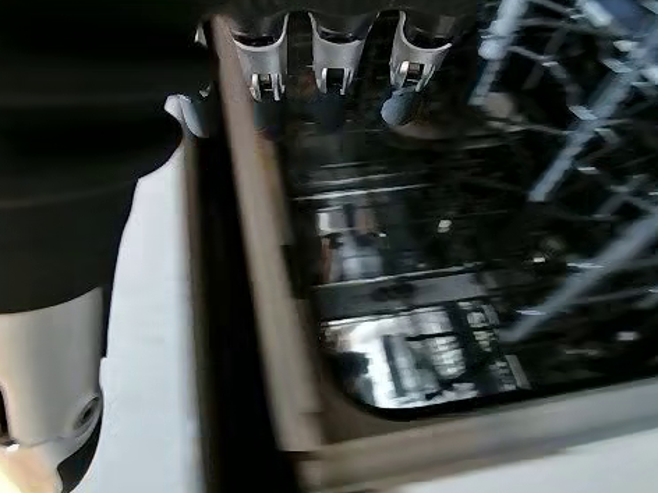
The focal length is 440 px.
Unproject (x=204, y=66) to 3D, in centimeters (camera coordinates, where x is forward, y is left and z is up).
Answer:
(6.4, 1.8, 2.7)

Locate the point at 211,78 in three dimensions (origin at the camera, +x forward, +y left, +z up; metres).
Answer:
(0.068, 0.018, 0.026)

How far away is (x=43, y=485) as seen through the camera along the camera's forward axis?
7.6 cm

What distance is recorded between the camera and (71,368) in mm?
65

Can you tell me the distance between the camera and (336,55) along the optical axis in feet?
0.49

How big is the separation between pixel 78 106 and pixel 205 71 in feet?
0.07

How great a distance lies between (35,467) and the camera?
7.1cm

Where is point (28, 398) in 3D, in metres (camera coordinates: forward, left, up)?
(0.063, 0.046, -0.023)

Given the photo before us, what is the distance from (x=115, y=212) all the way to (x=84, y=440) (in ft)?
0.15

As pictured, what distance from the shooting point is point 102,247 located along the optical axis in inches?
2.39

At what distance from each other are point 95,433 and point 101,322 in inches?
1.04

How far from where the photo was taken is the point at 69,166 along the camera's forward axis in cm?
4.8

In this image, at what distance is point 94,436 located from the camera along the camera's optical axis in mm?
78

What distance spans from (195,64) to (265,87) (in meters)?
0.10

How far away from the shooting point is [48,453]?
70 mm

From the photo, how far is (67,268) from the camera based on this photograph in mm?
56

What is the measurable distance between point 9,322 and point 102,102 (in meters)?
0.03

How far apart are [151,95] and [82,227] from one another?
0.02 meters
